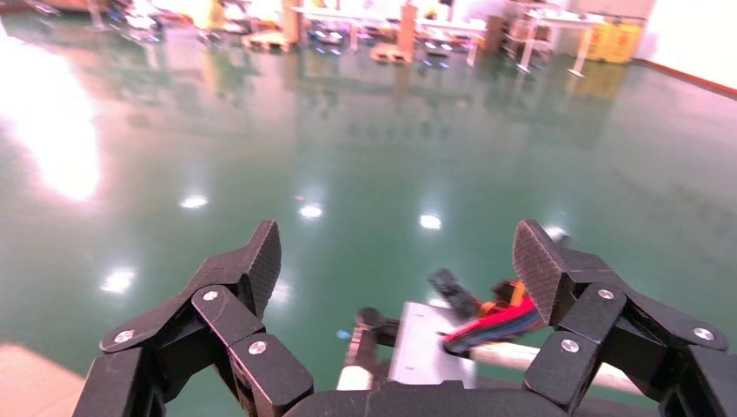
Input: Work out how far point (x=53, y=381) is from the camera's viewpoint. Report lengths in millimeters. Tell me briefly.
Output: The depth is 400 millimeters.
